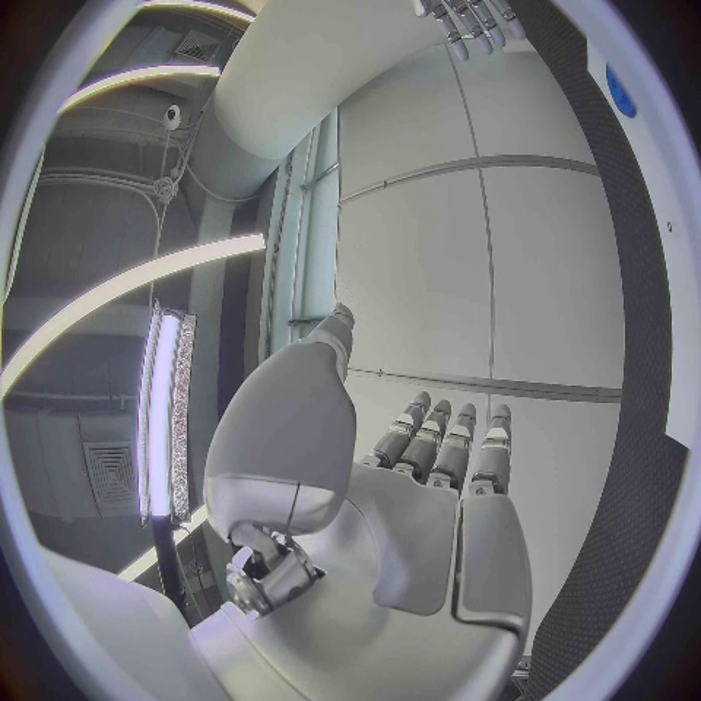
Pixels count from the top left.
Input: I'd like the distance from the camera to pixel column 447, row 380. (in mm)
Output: I'd estimate 874 millimeters.
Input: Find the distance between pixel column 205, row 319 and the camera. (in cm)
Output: Close to 144.8 centimeters.
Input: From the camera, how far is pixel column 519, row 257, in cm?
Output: Close to 66.8 centimeters.
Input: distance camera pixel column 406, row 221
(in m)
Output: About 0.999 meters.
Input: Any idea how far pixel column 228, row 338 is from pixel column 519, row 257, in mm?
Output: Around 2041 millimeters, point to point.
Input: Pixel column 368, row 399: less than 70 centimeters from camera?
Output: no
